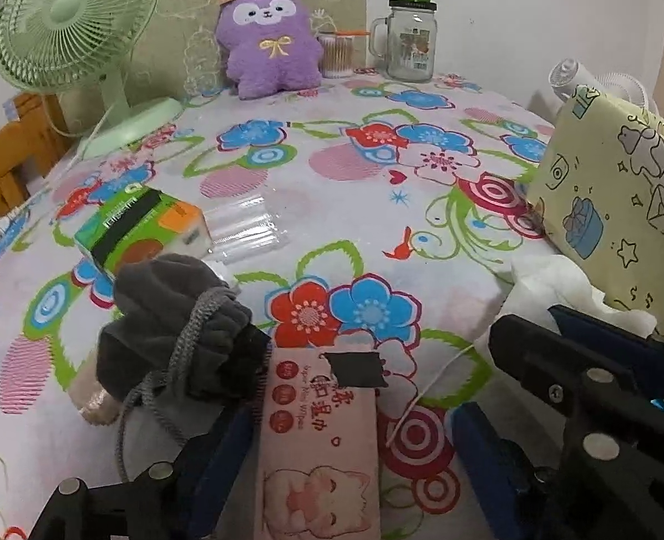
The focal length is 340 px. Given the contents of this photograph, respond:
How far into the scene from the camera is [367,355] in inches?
4.99

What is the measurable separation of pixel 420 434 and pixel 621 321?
10.4cm

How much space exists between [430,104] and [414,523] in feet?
1.37

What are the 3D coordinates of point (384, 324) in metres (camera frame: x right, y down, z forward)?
(0.023, 0.023, 0.145)

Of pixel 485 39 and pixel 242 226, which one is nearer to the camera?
pixel 242 226

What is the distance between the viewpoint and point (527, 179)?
0.784 ft

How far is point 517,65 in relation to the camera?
1.990 feet

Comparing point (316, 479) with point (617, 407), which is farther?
point (316, 479)

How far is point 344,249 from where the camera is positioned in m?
0.18

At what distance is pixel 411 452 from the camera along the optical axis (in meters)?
0.10

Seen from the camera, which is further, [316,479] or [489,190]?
[489,190]

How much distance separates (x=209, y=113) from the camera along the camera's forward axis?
0.40m

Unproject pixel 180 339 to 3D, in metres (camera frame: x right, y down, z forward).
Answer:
(-0.049, 0.021, 0.101)

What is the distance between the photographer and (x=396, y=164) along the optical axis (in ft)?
0.82

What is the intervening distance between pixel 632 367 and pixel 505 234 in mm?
128

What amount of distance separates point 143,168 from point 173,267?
0.24 meters

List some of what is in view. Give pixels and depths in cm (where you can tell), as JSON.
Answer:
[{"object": "purple plush", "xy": [269, 43], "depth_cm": 38.6}, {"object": "flowered tablecloth", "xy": [346, 192], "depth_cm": 22.1}, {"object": "clear wrapper", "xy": [247, 226]}, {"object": "grey drawstring pouch", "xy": [169, 326], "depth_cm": 10.4}, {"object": "green fan", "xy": [75, 20]}, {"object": "glass jar", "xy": [410, 37]}]

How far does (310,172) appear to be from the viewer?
24.5cm
